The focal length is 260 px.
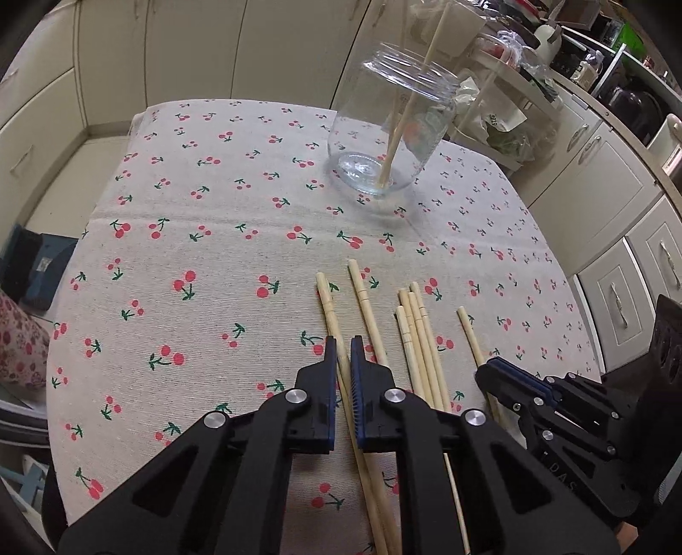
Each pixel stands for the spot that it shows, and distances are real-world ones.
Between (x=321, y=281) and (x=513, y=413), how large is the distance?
0.566 ft

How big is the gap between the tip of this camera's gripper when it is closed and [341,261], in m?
0.060

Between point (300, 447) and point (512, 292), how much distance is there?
23.3cm

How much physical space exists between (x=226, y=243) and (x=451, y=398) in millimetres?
169

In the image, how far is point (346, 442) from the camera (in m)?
0.113

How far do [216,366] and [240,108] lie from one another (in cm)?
26.4

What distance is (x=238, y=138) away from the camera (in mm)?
205

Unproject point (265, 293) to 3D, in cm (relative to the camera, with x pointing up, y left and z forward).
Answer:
(-0.9, 4.1, 14.2)

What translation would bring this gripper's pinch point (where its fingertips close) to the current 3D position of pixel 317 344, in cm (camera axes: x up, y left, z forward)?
(-0.1, 1.1, 0.7)

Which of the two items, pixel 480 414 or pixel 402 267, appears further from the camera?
pixel 402 267

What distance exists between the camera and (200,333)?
0.389 feet

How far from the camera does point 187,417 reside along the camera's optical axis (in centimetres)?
9.5

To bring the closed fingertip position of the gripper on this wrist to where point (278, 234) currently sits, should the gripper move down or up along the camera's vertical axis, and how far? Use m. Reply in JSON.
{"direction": "up", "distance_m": 0.063}

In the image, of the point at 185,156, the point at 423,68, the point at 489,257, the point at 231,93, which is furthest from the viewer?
the point at 231,93

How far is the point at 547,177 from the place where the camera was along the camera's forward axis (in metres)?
0.699

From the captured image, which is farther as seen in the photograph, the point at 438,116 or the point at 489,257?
the point at 489,257

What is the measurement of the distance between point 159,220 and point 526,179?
114.7 cm

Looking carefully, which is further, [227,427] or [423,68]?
[423,68]

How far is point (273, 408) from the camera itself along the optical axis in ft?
0.241

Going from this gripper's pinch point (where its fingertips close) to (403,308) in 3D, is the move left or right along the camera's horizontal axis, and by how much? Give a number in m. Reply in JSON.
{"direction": "right", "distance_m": 0.040}

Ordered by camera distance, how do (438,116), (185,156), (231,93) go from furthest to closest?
(231,93)
(185,156)
(438,116)

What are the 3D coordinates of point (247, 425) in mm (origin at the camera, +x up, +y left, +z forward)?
(-48, 29, 72)

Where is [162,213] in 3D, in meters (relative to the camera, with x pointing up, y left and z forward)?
(0.043, 0.118, 0.144)

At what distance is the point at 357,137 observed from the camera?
169mm

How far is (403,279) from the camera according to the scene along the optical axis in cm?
17.8

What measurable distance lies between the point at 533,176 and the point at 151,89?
4.984 ft

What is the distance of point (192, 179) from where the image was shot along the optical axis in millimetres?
166
